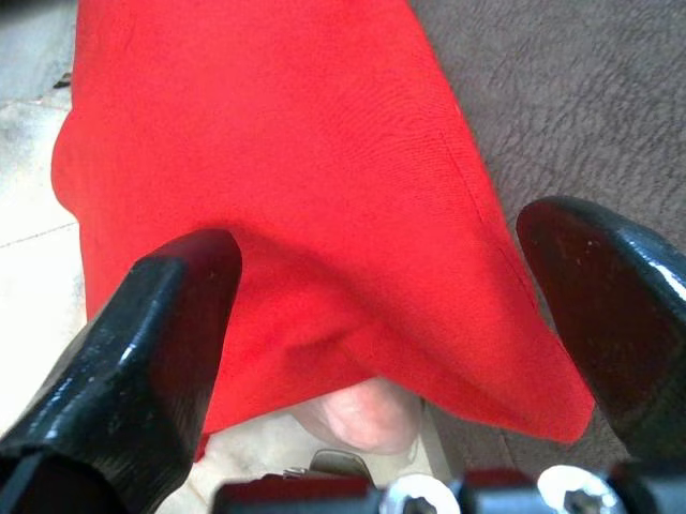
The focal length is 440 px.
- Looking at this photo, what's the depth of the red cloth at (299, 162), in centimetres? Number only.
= 11.0
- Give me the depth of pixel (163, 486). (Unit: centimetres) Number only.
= 6.3
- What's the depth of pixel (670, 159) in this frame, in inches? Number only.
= 4.8
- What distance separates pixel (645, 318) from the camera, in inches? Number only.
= 2.5
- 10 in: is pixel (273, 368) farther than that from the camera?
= No.
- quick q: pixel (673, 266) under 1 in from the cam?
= No.
